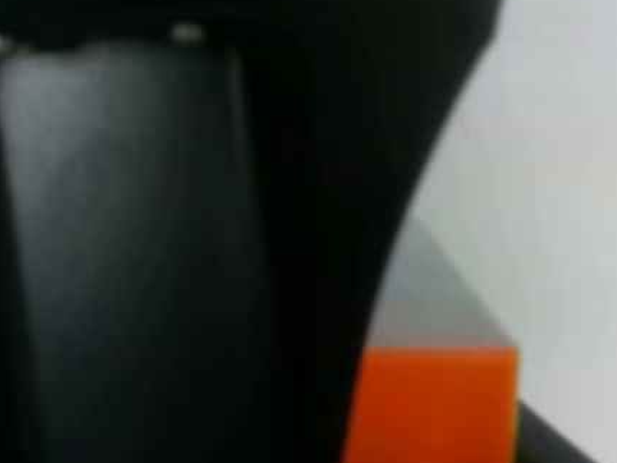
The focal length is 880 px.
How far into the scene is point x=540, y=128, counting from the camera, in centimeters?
40.0
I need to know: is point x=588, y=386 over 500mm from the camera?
No.
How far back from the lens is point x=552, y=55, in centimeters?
40.6
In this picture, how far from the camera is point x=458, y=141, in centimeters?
39.6
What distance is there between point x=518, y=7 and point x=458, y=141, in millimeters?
67
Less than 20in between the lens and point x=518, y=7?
Yes.
